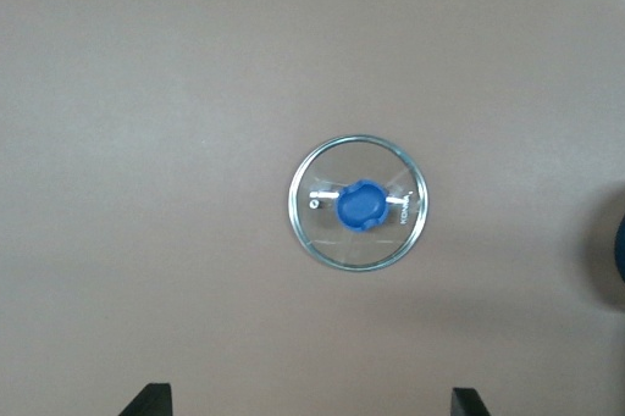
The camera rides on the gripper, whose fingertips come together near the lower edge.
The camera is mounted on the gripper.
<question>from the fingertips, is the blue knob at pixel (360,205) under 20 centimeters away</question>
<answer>No.</answer>
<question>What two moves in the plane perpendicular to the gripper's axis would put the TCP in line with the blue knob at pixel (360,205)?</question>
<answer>Right 3.1 centimeters, up 6.3 centimeters.</answer>
